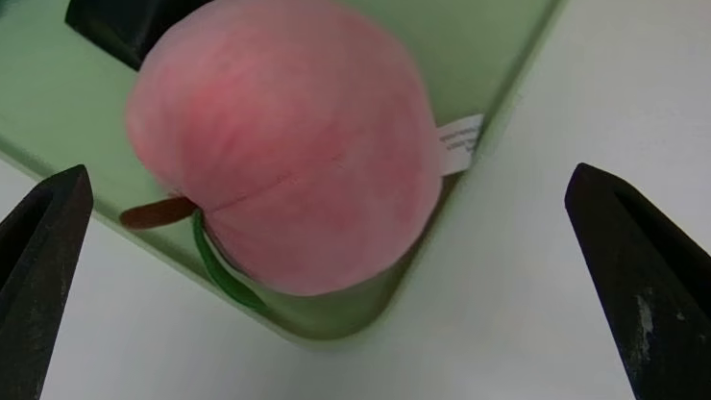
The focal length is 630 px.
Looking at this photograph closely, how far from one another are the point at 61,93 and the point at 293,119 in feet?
0.54

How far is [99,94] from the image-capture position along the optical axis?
0.30 meters

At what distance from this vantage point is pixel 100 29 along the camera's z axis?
278 mm

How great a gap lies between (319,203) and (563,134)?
0.13 meters

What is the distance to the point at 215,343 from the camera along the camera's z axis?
27.3 centimetres

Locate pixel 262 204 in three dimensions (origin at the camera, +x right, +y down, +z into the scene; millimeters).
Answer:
(-31, 2, 202)

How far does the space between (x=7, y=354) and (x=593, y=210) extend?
0.10 m

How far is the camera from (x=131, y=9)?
264mm

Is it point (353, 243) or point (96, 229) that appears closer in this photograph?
point (353, 243)

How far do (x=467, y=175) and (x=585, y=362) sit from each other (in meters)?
0.09

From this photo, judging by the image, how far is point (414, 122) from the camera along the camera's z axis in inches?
8.82

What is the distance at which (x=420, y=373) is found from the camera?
265 millimetres

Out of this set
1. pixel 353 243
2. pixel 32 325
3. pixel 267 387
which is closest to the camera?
pixel 32 325

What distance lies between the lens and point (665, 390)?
0.302ft

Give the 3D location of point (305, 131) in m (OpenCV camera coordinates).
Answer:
(-0.017, -0.022, 0.198)

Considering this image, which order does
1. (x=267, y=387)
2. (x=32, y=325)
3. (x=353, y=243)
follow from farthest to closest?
(x=267, y=387), (x=353, y=243), (x=32, y=325)

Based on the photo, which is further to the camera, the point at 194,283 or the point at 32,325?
the point at 194,283

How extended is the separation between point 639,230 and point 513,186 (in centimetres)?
17.4

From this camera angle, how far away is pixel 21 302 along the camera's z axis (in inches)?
3.17

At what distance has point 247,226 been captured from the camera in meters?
0.21

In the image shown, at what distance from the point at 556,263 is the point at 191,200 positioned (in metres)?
0.15

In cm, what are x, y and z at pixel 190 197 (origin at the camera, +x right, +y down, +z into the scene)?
(-6.0, -0.1, 22.1)
